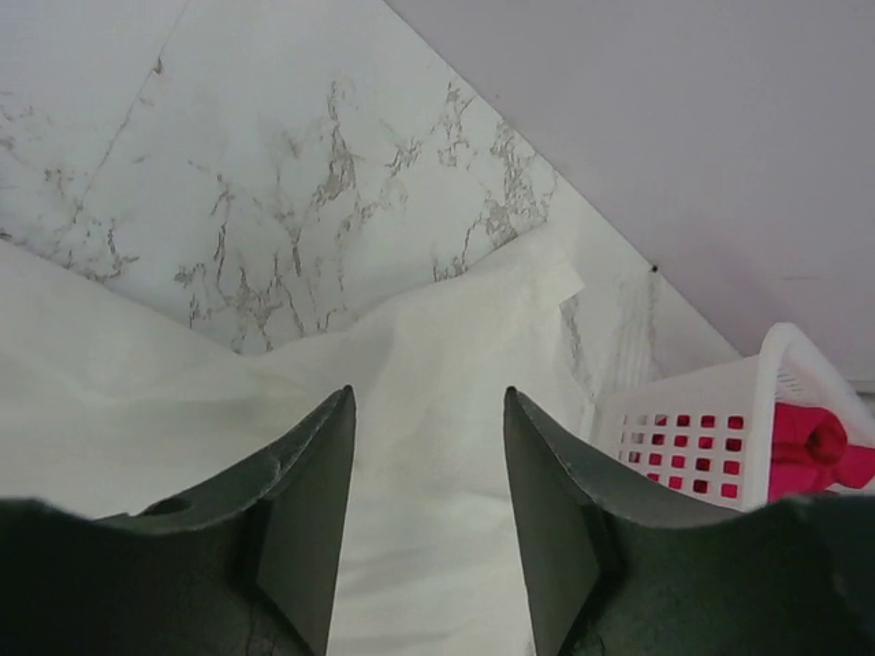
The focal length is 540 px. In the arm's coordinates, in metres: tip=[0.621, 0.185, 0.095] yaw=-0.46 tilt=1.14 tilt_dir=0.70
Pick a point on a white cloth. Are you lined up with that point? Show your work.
White cloth: at (126, 409)
Where the gripper would land if it went straight down: (304, 401)
Error right in the picture: about -0.059 m
Error up in the picture: about -0.002 m
Picture right, in the arm's axes = (cos(yaw), sin(yaw)) = (cos(-0.46), sin(-0.46)) = (0.896, -0.444)
Picture up, in the arm's axes = (-sin(yaw), cos(yaw)) = (0.444, 0.896)
Move = error right * picture right + error up * picture up = -0.059 * (0.896, -0.444) + (-0.002) * (0.444, 0.896) = (-0.054, 0.024) m
New position = tip + move = (0.621, 0.185) + (-0.054, 0.024) = (0.567, 0.209) m
Length of the move = sqrt((-0.054)^2 + 0.024^2) = 0.059 m
Lined up (within 0.02 m)? 0.059 >= 0.02, so no
